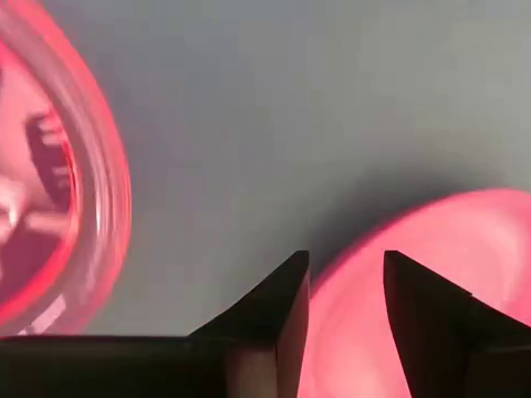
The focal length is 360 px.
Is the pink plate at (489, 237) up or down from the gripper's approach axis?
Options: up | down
down
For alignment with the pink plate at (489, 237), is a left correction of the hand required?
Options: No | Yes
No
